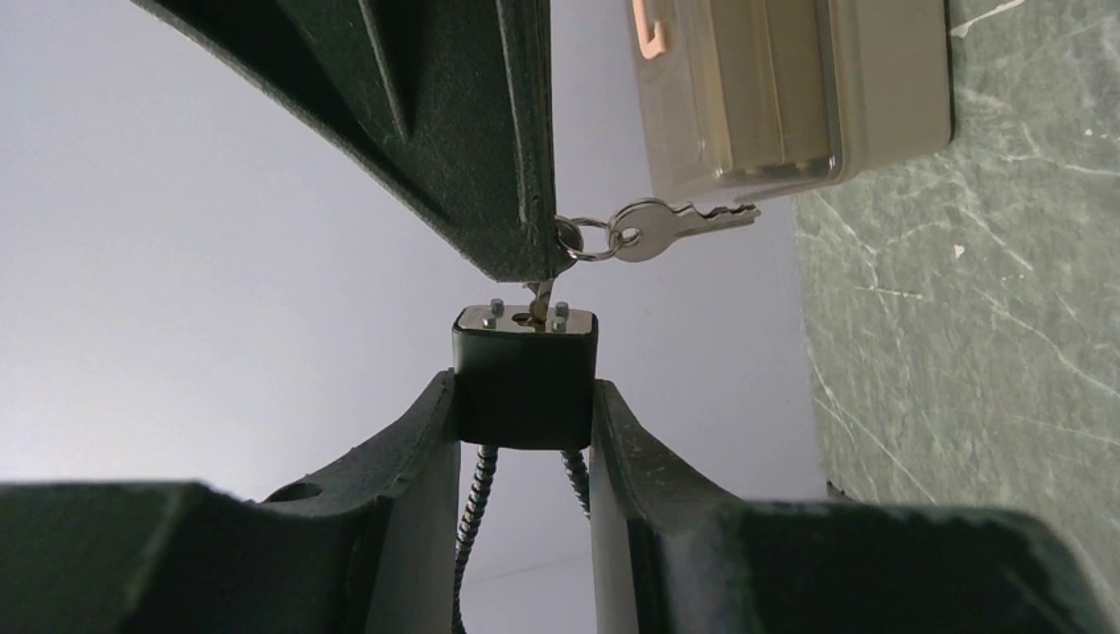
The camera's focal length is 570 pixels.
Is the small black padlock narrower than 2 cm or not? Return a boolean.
false
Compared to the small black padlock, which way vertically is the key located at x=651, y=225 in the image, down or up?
up
